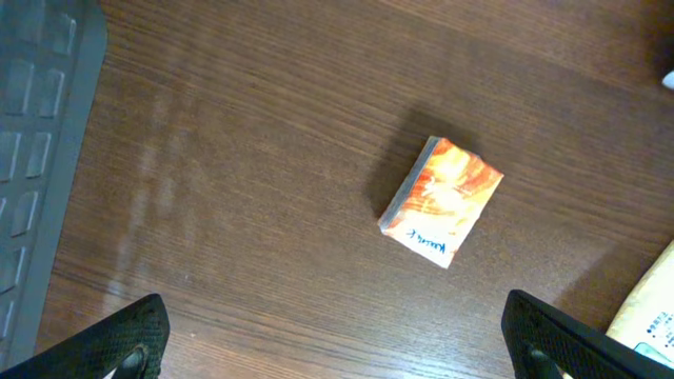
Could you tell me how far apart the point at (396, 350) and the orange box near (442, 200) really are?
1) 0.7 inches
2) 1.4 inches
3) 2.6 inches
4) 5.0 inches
4)

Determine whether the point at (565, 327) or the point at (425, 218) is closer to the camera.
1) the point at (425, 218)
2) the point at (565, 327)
2)

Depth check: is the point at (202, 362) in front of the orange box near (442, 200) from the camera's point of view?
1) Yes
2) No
2)

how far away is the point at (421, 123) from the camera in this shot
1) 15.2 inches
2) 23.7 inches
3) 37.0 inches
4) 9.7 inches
4)

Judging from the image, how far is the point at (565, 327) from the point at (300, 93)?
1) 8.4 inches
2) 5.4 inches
1)

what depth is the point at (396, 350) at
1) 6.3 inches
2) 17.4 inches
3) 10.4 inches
3)

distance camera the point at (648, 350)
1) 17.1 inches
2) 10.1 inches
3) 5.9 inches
2)

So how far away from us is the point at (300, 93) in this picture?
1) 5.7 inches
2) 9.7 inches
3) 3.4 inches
2)

